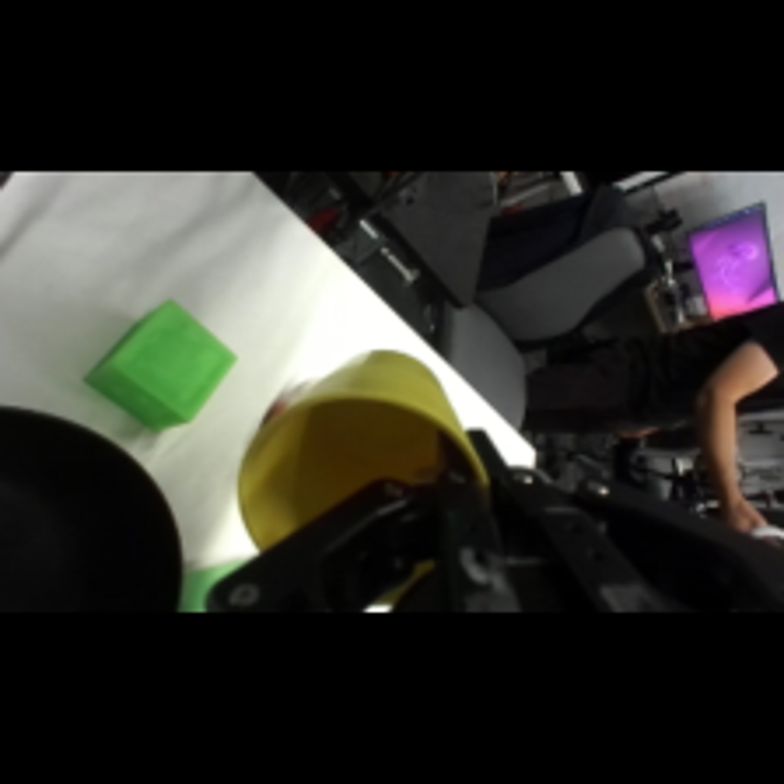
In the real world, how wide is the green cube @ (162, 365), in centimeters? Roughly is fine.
7 centimeters
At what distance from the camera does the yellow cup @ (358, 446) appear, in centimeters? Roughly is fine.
20 centimeters
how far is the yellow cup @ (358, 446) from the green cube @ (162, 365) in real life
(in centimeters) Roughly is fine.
14 centimeters
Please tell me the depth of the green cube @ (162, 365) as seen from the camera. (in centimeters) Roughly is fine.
25 centimeters
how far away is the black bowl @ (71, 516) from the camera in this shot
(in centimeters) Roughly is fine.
24 centimeters
